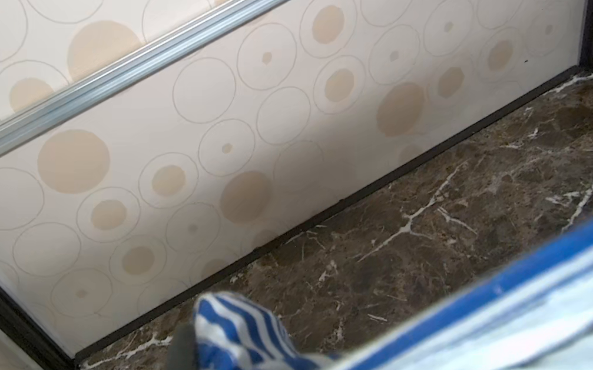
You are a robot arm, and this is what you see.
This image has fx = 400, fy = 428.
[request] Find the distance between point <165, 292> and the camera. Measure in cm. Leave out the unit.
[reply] 76.0
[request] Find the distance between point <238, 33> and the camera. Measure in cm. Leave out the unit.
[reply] 56.4
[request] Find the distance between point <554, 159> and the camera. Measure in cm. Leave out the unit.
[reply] 78.8
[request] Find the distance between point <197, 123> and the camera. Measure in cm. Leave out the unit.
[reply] 60.8
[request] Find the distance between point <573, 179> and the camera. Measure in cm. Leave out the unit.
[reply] 75.3
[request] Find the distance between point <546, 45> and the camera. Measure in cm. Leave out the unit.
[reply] 90.0
